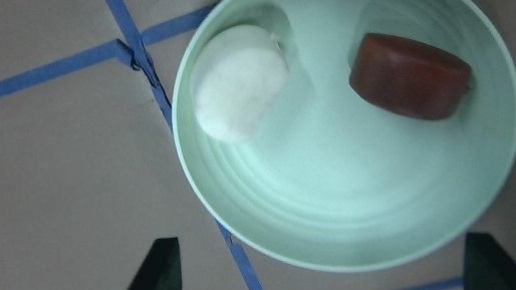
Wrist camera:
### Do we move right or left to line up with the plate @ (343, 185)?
Right

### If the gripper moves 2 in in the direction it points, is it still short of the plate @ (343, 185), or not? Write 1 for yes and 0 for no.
1

